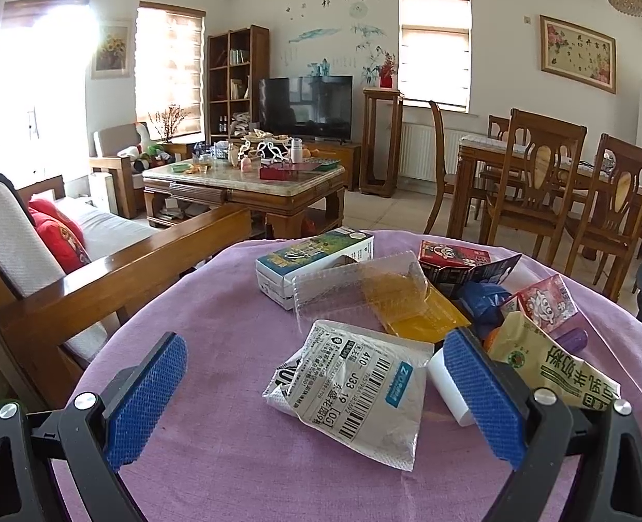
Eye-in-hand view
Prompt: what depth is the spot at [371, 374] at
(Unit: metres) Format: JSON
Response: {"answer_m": 0.21}

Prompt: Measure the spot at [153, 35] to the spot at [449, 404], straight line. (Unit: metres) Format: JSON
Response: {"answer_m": 4.34}

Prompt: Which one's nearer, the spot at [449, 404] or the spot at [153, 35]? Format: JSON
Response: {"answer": "spot at [449, 404]"}

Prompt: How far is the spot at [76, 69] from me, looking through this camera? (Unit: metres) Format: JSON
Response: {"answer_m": 2.10}

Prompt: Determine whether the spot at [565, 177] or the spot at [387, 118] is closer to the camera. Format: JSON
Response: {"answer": "spot at [565, 177]"}

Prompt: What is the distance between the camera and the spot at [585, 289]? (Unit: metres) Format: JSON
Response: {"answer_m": 0.33}

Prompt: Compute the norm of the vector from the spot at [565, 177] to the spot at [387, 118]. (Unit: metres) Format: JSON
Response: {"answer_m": 2.26}

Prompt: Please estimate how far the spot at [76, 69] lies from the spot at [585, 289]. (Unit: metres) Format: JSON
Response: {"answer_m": 3.91}

